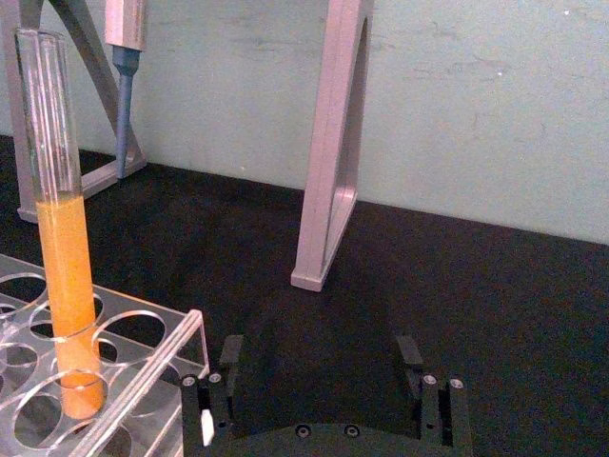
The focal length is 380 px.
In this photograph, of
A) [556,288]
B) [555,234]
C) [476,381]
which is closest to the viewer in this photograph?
[476,381]

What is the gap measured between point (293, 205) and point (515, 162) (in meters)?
0.236

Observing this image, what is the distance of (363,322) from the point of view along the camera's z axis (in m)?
0.278

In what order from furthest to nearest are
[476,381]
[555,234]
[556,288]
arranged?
[555,234] → [556,288] → [476,381]

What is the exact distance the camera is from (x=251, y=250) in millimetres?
347

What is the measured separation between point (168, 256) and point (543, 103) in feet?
1.228

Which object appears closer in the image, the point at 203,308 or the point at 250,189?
the point at 203,308

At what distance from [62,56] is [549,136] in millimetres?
398

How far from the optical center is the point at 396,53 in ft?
1.192

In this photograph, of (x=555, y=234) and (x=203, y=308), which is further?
(x=555, y=234)

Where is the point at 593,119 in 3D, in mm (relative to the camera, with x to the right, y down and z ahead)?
(270, -101, 344)

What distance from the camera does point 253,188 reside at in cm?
45.8

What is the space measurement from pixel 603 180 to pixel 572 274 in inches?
4.11

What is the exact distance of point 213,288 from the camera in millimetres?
300

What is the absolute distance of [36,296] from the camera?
0.275 meters

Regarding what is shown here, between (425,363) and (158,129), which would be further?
(158,129)

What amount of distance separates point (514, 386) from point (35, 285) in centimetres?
34.8

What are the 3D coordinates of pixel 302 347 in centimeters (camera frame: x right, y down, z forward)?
(0.0, 8.1, 25.5)

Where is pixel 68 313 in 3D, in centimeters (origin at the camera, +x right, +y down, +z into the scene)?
(-10.6, 3.9, 16.8)

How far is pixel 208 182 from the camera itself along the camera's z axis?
18.37 inches

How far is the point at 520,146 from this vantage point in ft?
1.220

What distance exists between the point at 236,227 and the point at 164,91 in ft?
0.687

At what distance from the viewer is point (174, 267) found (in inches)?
12.63
